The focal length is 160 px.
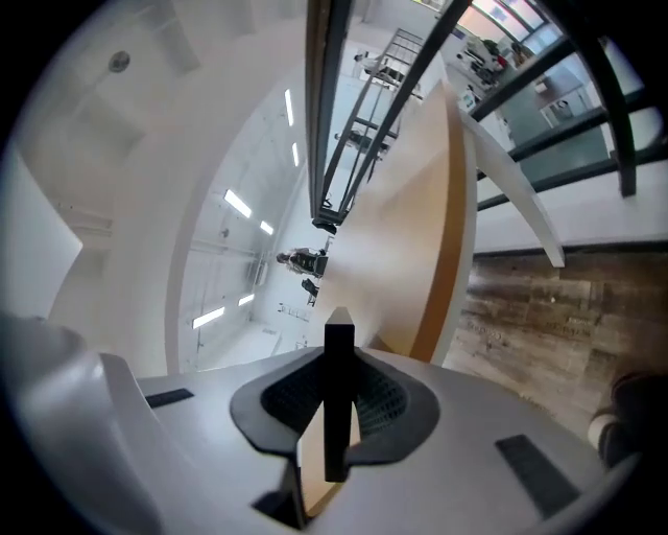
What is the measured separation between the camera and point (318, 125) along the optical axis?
1.334 ft

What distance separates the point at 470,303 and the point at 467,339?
0.185 meters

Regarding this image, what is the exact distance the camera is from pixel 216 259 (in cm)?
369.2

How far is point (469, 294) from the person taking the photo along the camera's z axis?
27.59 inches

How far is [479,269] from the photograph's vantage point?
67.3 cm

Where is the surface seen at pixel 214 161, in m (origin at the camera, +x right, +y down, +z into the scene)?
(-1.337, -1.165, 1.254)

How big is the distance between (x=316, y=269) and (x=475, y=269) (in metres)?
2.095

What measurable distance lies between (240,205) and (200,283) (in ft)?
7.154

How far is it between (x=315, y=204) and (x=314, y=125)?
2.227 feet

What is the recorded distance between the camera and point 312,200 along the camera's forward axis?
1017 mm

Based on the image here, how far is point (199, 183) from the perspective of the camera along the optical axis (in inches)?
47.00

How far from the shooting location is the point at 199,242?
9.591ft

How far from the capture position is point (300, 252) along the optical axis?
2487 millimetres

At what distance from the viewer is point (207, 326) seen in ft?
11.812

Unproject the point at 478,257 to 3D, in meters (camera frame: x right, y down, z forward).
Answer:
(0.766, -0.061, 0.689)

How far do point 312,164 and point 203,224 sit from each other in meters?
3.795

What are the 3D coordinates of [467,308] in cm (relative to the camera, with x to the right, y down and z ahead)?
(68.6, 21.2, 68.6)
